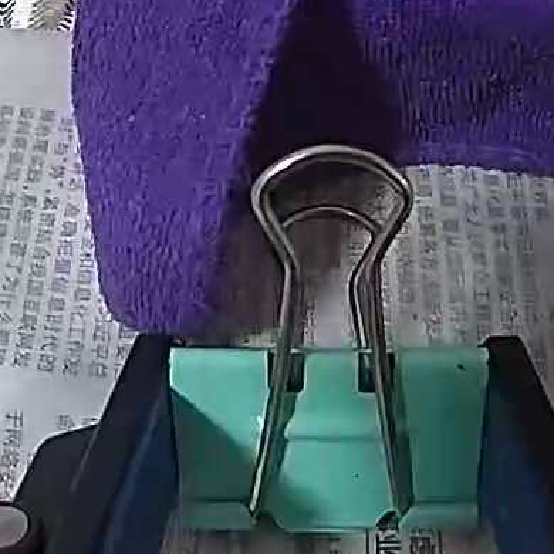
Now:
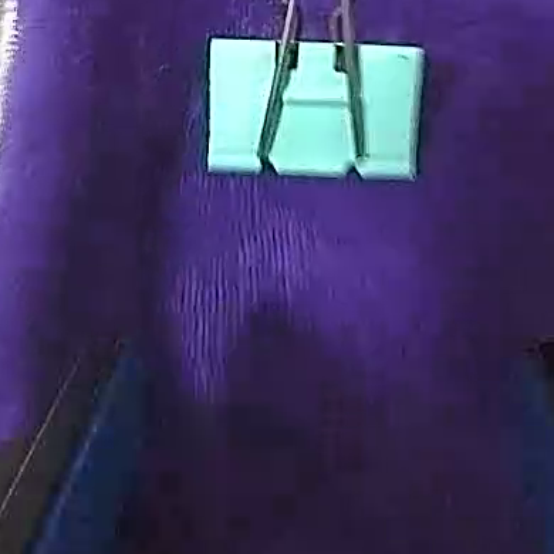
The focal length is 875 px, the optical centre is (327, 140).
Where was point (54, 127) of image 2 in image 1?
out of view
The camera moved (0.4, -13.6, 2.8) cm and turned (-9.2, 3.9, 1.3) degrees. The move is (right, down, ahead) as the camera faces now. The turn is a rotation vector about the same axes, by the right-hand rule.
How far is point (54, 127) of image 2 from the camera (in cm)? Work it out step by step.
Match in image 1: out of view, so can't triangulate
Estimated depth: about 14.6 cm
